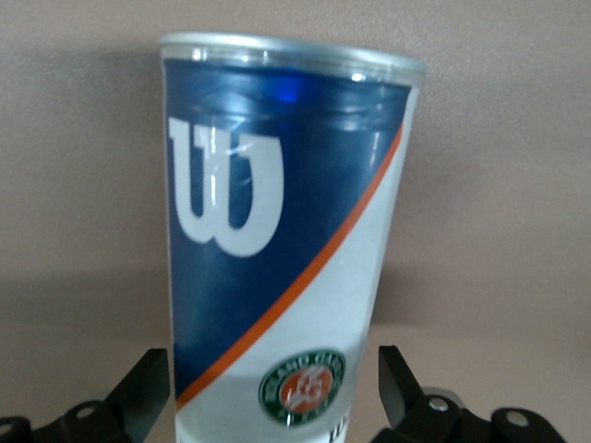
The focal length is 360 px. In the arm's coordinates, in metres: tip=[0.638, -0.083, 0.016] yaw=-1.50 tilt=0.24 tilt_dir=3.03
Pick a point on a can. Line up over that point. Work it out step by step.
Can: at (286, 138)
Going straight down, the gripper lands at: (277, 330)
Gap right in the picture ≈ 0.011 m
Gap up in the picture ≈ 0.102 m
Picture right, in the arm's axes = (cos(yaw), sin(yaw)) = (cos(-1.50), sin(-1.50)) = (0.071, -0.997)
Picture up, in the arm's axes = (-sin(yaw), cos(yaw)) = (0.997, 0.071)
Move = gap right * picture right + gap up * picture up = 0.011 * (0.071, -0.997) + 0.102 * (0.997, 0.071) = (0.102, -0.004) m
New position = tip + move = (0.638, -0.083) + (0.102, -0.004) = (0.740, -0.087) m
Length of the move = sqrt(0.102^2 + (-0.004)^2) = 0.102 m
Lined up already (within 0.02 m)? 0.102 >= 0.02, so no
